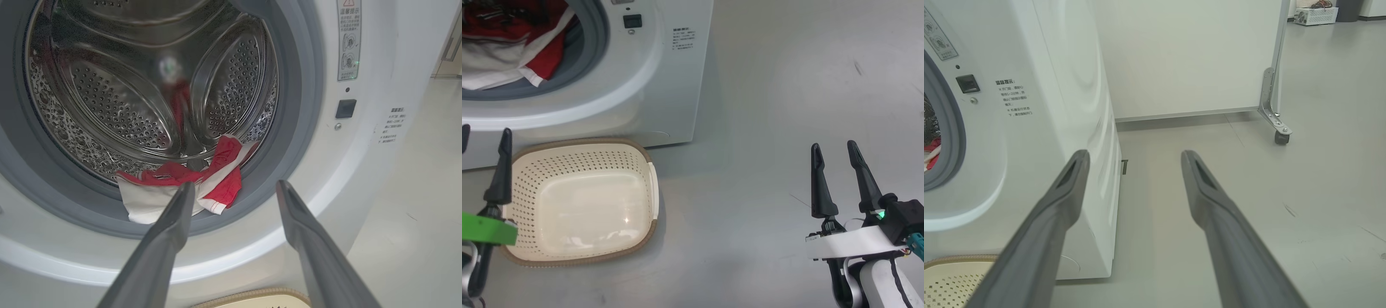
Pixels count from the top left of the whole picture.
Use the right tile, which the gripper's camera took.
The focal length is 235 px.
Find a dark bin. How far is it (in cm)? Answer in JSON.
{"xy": [1351, 4], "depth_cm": 253.5}
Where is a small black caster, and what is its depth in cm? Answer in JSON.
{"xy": [1282, 137], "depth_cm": 79.2}
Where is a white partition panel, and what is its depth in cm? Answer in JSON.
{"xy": [1193, 35], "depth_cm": 78.4}
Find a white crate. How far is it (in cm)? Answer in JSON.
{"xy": [1315, 15], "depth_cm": 261.0}
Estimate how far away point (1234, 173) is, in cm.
74.2
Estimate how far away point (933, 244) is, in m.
0.43
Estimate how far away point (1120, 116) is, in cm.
96.1
